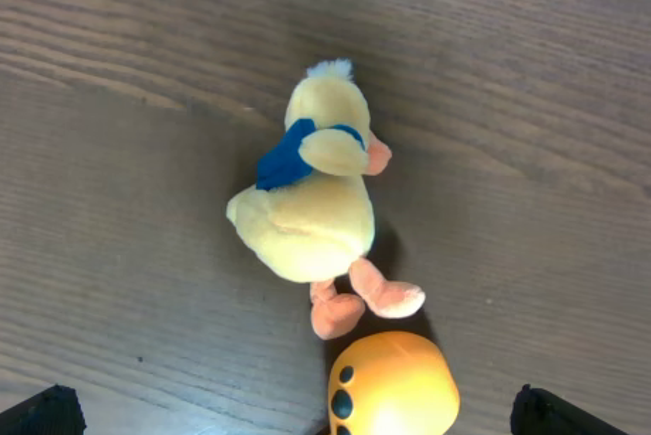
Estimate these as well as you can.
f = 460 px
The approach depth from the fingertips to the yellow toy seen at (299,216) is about 14 cm.
